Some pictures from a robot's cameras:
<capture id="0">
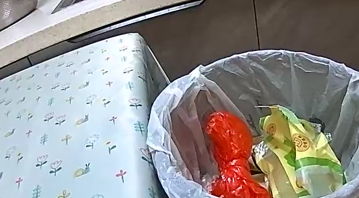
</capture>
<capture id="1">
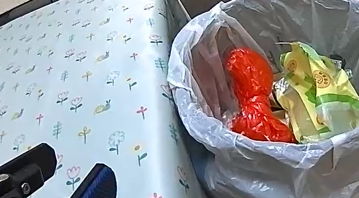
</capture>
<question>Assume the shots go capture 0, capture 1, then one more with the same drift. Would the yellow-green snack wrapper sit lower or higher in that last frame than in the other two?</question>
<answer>Higher</answer>
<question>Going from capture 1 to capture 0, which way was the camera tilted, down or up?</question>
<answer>Up</answer>
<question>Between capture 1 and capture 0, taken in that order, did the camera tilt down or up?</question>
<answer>Up</answer>
